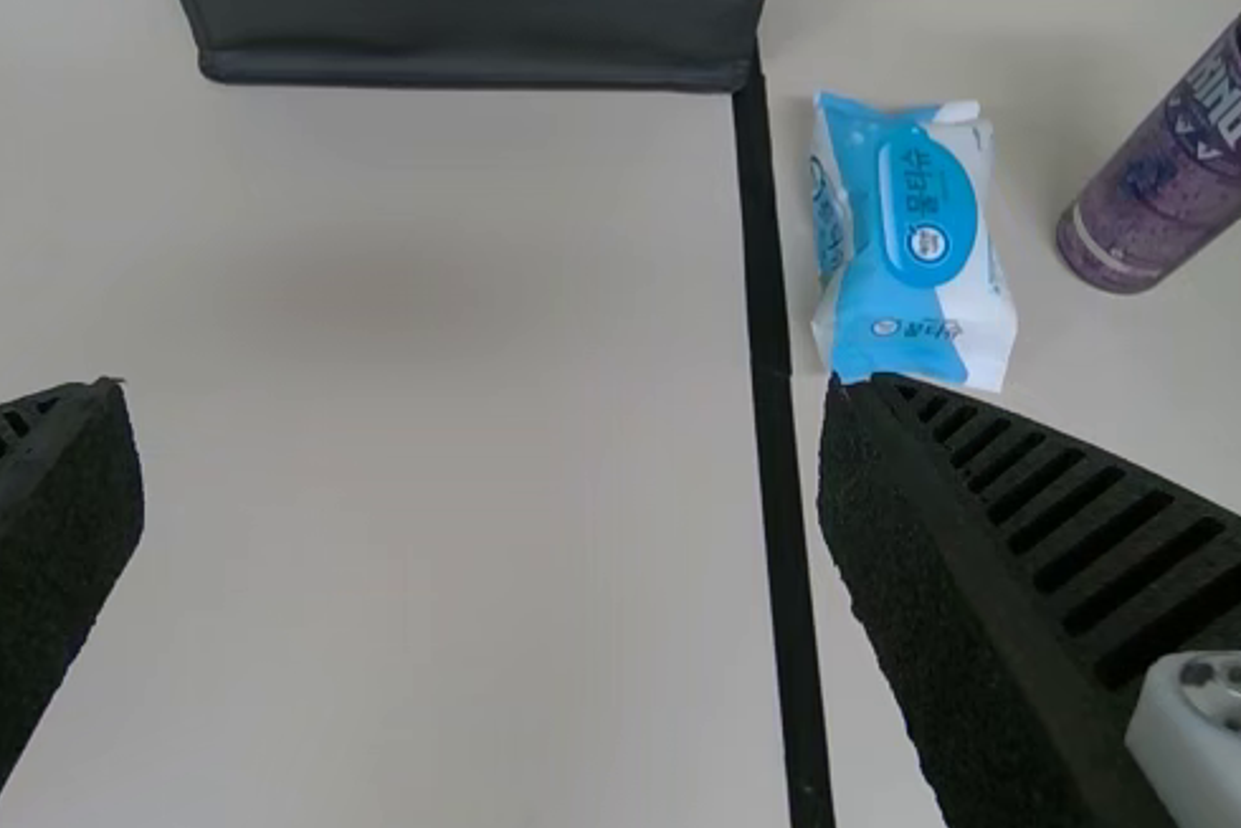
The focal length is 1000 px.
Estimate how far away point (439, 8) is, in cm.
49.8
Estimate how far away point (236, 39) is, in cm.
51.7
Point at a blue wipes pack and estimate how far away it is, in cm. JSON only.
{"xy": [918, 302], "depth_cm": 43.7}
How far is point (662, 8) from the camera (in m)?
0.499
